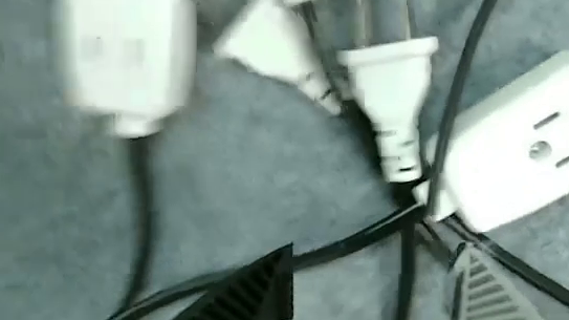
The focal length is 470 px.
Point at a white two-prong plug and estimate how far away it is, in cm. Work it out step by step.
Location: (390, 75)
Endpoints: (350, 80), (428, 90)
Size in the image = √((428 - 350)² + (90 - 80)²) = 79 px
Actual size ≈ 2.0 cm
Depth = focal length · actual size / size in the image = 470 · 2.0 / 79 = 11.9 cm
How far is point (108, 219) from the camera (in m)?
0.16
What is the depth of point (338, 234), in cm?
15.2
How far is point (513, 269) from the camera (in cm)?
15.0
